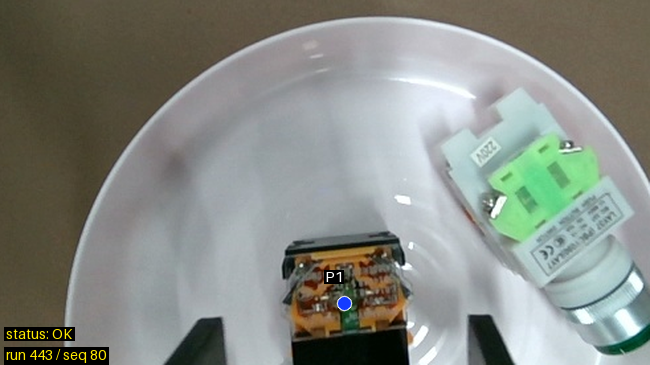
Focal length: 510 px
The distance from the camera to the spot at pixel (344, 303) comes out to 14.3 centimetres.
